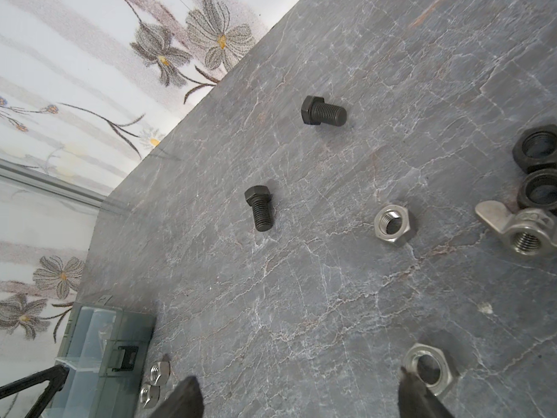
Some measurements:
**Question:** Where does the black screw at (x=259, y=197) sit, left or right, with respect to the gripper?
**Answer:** Left!

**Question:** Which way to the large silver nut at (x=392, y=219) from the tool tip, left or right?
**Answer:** Should be right.

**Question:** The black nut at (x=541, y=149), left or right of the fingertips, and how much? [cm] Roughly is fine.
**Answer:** Just about 13 cm right.

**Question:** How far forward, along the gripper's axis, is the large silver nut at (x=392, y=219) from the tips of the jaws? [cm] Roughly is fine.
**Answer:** Something like 11 cm.

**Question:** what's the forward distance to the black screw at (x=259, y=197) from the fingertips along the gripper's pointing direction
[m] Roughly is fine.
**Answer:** I'd say 0.20 m.

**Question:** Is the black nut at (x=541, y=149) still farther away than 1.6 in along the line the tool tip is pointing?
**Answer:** Yes

